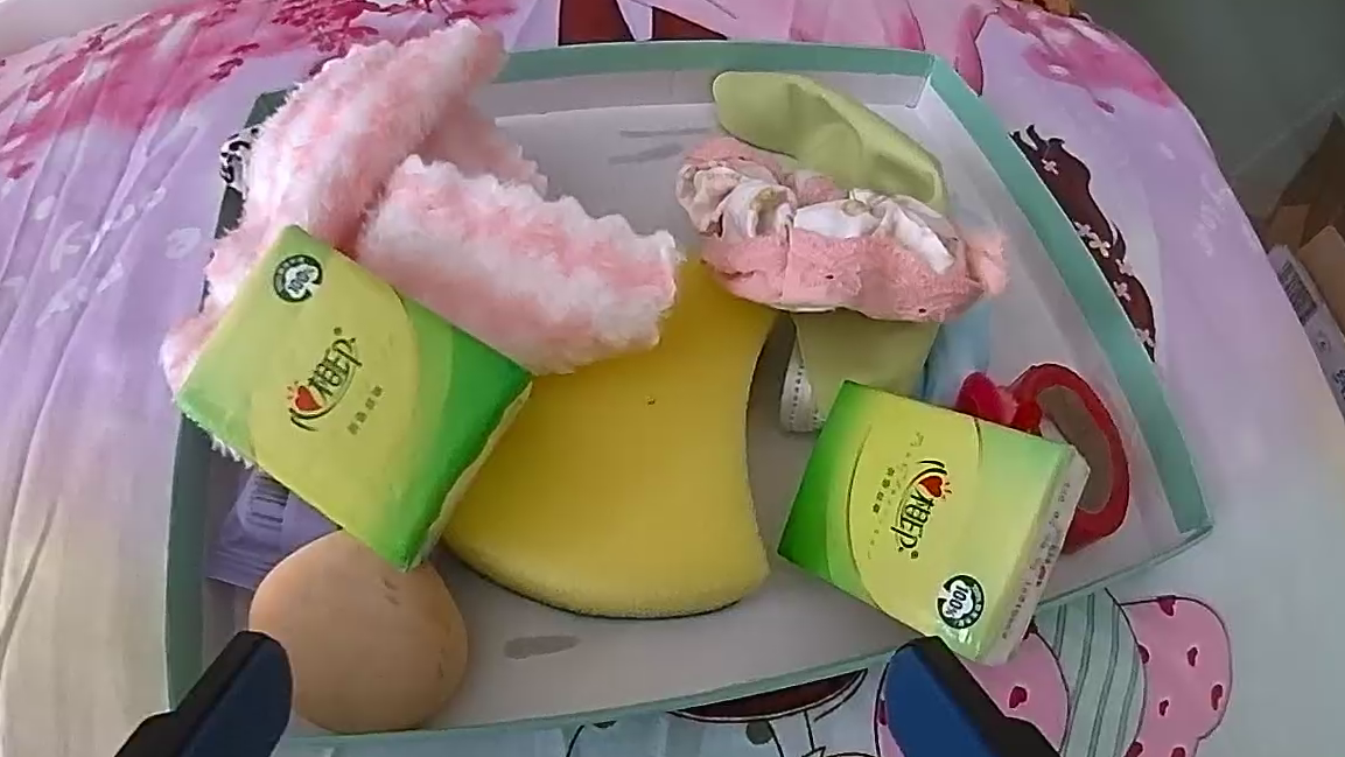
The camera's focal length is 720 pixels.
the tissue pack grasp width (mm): 45
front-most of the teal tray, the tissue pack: tissue pack
